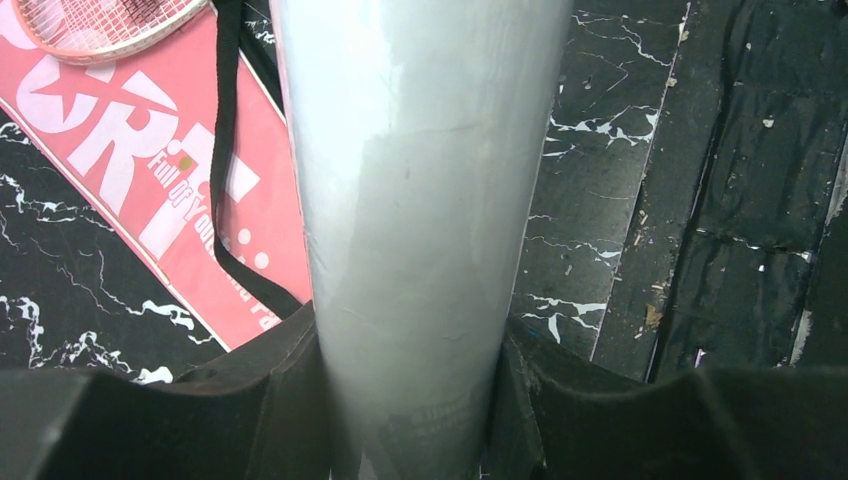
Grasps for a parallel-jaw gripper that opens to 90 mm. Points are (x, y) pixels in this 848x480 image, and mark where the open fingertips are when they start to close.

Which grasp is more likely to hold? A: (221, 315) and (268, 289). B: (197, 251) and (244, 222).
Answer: B

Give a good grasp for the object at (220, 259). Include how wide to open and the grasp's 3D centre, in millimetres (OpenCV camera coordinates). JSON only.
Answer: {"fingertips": [[209, 265], [241, 243]], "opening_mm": 30, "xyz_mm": [-138, 7, 315]}

